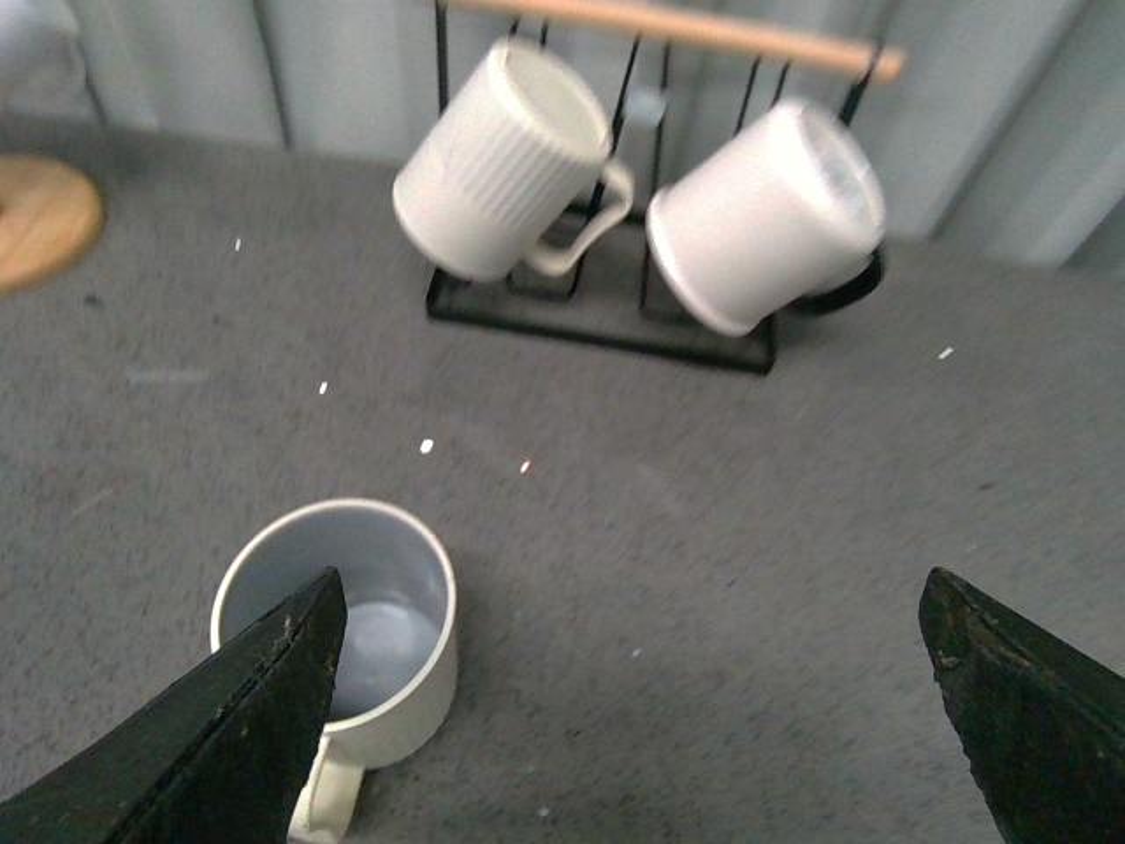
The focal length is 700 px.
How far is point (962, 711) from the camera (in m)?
0.090
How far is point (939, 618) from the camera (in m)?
0.096
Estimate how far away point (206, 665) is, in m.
0.077
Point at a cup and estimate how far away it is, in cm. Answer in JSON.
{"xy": [517, 145], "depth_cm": 32.8}
